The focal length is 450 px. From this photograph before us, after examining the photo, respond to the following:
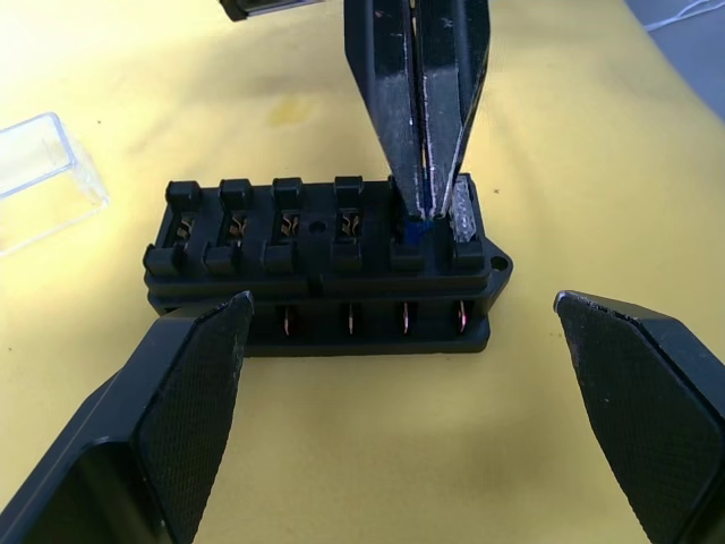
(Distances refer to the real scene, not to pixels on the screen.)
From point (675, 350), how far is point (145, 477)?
3.07 inches

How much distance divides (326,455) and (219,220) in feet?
0.213

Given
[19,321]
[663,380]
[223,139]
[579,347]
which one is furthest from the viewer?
[223,139]

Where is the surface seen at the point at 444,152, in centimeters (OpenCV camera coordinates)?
(1.6, -2.4, 8.9)

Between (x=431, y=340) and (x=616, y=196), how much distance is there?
0.083 m

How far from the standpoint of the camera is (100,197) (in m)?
0.158

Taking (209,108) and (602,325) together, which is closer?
(602,325)

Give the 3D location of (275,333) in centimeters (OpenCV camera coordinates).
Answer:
(-2.3, 1.6, 11.8)

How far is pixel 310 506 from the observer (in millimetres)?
100

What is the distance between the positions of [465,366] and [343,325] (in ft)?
0.110

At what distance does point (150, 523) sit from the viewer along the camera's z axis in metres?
0.060

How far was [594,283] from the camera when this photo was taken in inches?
4.92

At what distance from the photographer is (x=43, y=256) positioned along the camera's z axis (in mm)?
146

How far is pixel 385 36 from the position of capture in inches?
3.66

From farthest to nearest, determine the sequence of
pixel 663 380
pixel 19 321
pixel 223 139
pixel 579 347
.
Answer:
pixel 223 139 > pixel 19 321 > pixel 579 347 > pixel 663 380

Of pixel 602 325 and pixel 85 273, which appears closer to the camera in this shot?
pixel 602 325

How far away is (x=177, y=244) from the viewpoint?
10.8 cm

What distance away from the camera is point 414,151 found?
0.293 ft

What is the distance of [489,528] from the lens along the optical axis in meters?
0.094

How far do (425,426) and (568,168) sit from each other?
10.1 centimetres

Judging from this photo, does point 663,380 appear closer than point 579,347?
Yes

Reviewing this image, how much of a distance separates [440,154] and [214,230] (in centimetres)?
6.0

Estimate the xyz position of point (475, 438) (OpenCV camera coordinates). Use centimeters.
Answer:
(2.7, 3.9, 10.5)
